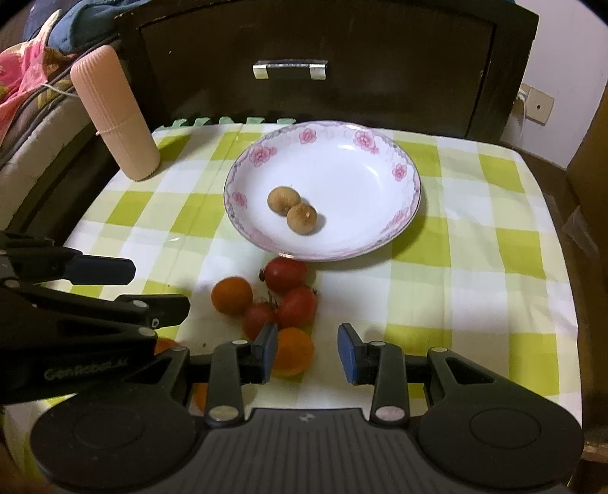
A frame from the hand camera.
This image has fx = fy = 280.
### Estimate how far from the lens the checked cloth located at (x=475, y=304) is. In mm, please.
~206 mm.

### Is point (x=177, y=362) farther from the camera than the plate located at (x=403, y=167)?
No.

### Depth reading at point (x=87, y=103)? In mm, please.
~201 mm.

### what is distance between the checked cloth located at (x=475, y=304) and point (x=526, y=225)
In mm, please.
~120 mm.

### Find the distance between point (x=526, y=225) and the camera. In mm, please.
~232 mm.

